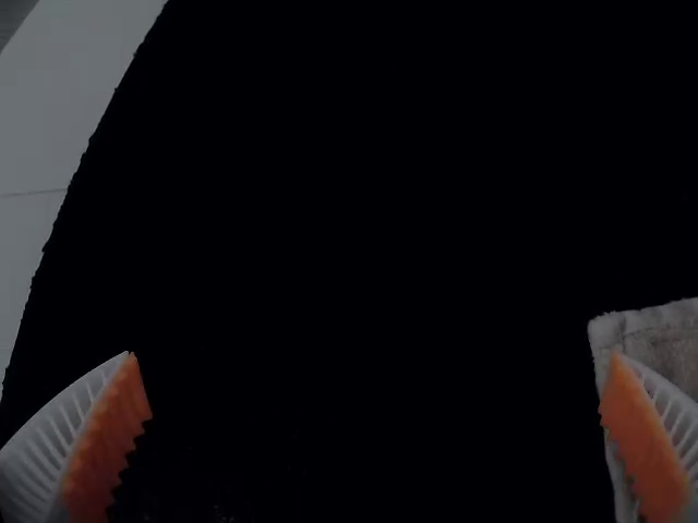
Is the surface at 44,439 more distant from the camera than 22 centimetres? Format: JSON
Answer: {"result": false}
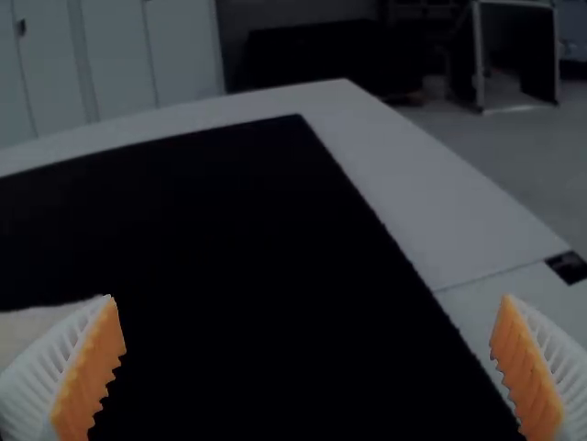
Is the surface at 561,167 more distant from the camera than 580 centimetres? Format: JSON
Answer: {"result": false}
